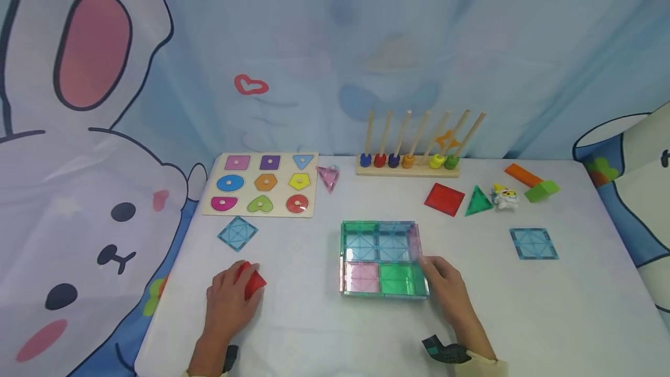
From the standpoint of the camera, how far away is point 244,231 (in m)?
0.63

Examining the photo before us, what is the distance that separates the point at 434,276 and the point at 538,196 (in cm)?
34.3

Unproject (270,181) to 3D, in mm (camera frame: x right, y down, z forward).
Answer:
(-154, -20, 695)

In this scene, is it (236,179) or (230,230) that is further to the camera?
(236,179)

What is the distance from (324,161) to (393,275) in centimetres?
36.8

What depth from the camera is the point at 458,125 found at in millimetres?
545

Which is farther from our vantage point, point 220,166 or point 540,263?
point 220,166

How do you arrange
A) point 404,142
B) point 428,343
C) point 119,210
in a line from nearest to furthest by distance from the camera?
point 428,343
point 119,210
point 404,142

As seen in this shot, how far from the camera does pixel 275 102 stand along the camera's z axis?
22.42 inches

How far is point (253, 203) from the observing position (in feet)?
2.18

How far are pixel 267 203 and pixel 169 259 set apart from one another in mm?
265

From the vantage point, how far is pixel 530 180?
604 mm

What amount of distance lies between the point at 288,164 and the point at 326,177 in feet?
0.40

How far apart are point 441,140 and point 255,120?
1.492 ft

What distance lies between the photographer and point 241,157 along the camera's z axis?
747 mm

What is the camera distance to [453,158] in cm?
61.8

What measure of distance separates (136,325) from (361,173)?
0.62 m

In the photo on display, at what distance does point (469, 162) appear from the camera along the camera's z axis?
2.153 feet

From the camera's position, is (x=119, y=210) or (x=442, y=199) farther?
(x=442, y=199)

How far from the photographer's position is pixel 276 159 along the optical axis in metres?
0.73

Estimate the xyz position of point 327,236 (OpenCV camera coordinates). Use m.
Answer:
(0.004, 0.130, 0.604)

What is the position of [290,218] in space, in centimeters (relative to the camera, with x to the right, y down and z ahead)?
(-9.1, 8.6, 63.8)

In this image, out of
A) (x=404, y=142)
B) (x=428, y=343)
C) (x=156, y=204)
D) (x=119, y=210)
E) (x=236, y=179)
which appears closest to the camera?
(x=428, y=343)
